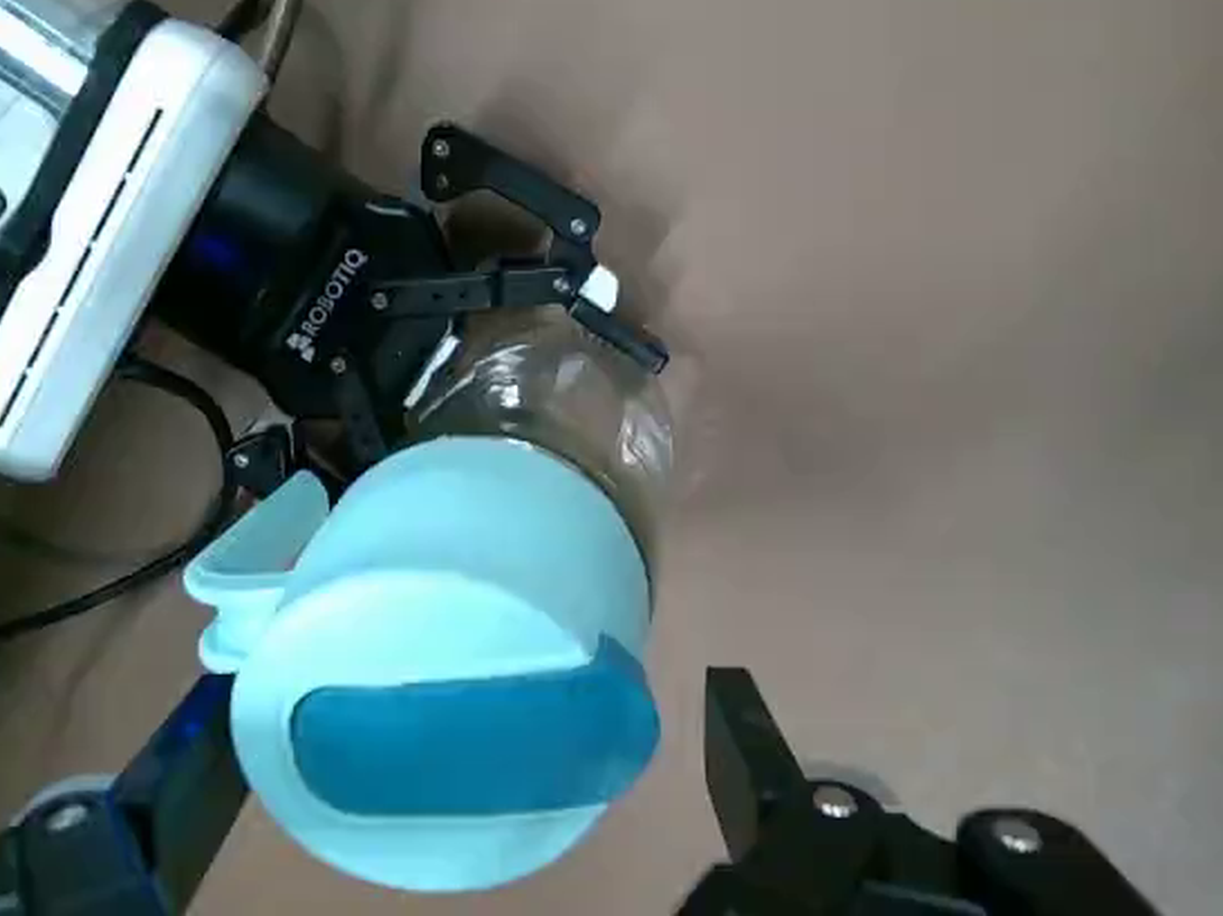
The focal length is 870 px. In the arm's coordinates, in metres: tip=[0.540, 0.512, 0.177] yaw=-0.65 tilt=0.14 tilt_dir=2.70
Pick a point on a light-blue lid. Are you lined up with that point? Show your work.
Light-blue lid: pixel (449, 659)
Going straight down, the gripper lands at: (481, 686)
Offset right in the image: about 0.001 m
Offset up in the image: about 0.021 m
Image right, in the arm's axes = (cos(yaw), sin(yaw)) = (cos(-0.65), sin(-0.65)) = (0.796, -0.605)
Image up, in the arm's axes = (-sin(yaw), cos(yaw)) = (0.605, 0.796)
Move = offset right * image right + offset up * image up = 0.001 * (0.796, -0.605) + 0.021 * (0.605, 0.796) = (0.014, 0.016) m
Goal = tip + move = (0.540, 0.512) + (0.014, 0.016) = (0.554, 0.528) m
Length of the move = sqrt(0.014^2 + 0.016^2) = 0.021 m
Lined up (within 0.02 m)? 0.021 >= 0.02, so no
